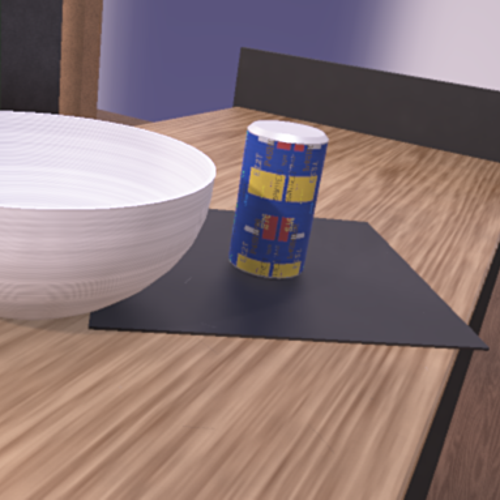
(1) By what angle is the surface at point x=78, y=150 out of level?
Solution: 79°
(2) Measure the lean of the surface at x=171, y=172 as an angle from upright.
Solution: 9°
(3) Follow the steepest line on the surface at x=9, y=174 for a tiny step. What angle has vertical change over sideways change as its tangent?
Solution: 62°
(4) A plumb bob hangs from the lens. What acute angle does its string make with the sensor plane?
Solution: 21°
